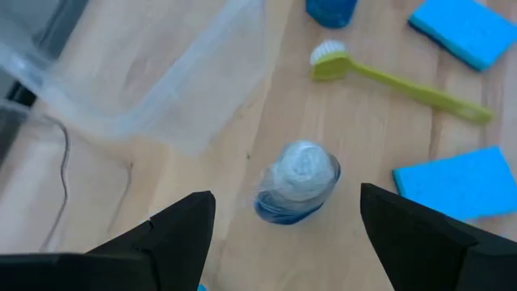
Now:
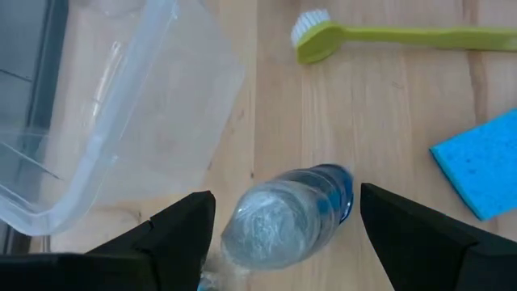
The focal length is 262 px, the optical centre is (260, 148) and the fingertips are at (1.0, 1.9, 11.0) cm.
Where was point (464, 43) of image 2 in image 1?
[434, 102]
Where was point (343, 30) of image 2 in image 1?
[352, 63]
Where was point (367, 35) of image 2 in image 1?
[368, 73]
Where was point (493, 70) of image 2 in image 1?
[446, 127]
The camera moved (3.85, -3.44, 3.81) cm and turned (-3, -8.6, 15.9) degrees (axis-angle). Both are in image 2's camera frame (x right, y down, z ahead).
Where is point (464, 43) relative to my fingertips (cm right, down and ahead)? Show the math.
In image 1: (434, 102)
Lens distortion: small
Without the rotation = (434, 102) rotated by (3, 8.6, -15.9) degrees = (475, 23)
Shift in y = 23 − 43 = -20 px
Pixels from centre = 23 − 148 = -125 px
Depth = (focal length × move down − pixels from centre × move ahead) ÷ shift = (262 × (-3.44) − (-125) × 3.81) ÷ (-20) = (-901.28 − (-476.25)) ÷ (-20) = -425.03 ÷ (-20) = 21.3 cm
Right of the camera ≈ 16.9 cm
Down from the camera ≈ -8.6 cm
From the fingertips = (right, down, depth) − fingertips = (16.9, -8.6, 21.3) − (1.0, 1.9, 11.0) = (15.9, -10.5, 10.3) cm
Between the fingers? no
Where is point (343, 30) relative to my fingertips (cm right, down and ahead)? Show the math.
In image 1: (352, 63)
Lens distortion: small
Without the rotation = (352, 63) rotated by (3, 8.6, -15.9) degrees = (369, 12)
Shift in x = 369 − 343 = 26 px
Pixels from centre = 369 − 260 = 109 px
Depth = (focal length × move right − pixels from centre × move ahead) ÷ shift = (262 × 3.85 − 109 × 3.81) ÷ 26 = (1008.7 − 415.29) ÷ 26 = 593.41 ÷ 26 = 22.8 cm
Right of the camera = (x − centre x) × depth ÷ focal length = (343 − 260) × 22.8 ÷ 262 = 7.2 cm
Down from the camera = (y − centre y) × depth ÷ focal length = (30 − 148) × 22.8 ÷ 262 = -10.3 cm
From the fingertips = (right, down, depth) − fingertips = (7.2, -10.3, 22.8) − (1.0, 1.9, 11.0) = (6.2, -12.2, 11.8) cm
Between the fingers? no
